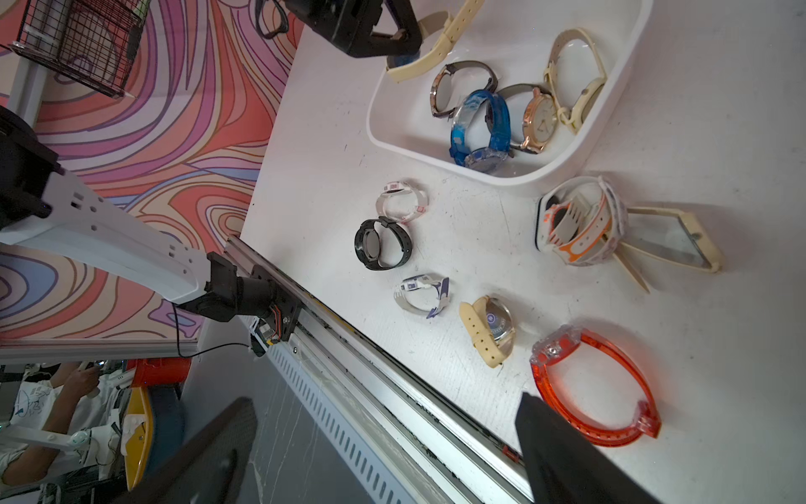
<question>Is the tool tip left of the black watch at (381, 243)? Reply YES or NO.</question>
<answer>NO</answer>
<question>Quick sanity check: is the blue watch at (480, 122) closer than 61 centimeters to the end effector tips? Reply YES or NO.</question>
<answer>YES</answer>
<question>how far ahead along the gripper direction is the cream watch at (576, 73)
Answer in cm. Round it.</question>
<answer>About 24 centimeters</answer>
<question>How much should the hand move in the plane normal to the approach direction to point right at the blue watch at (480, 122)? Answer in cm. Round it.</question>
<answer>10 centimeters to the right, 7 centimeters up</answer>
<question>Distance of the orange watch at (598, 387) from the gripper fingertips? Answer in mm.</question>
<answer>About 198 millimeters</answer>
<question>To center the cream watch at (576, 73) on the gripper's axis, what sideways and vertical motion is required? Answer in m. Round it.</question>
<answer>0.17 meters to the right, 0.11 meters up</answer>
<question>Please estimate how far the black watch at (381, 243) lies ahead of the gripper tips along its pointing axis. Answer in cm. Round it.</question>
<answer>About 28 centimeters</answer>
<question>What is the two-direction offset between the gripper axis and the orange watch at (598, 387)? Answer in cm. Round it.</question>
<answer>15 centimeters to the right, 9 centimeters down</answer>
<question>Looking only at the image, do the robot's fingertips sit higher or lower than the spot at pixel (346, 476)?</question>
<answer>Higher</answer>
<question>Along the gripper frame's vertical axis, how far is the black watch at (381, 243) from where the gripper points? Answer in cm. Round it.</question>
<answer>7 centimeters down</answer>
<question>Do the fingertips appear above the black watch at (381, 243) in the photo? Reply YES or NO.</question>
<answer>NO</answer>
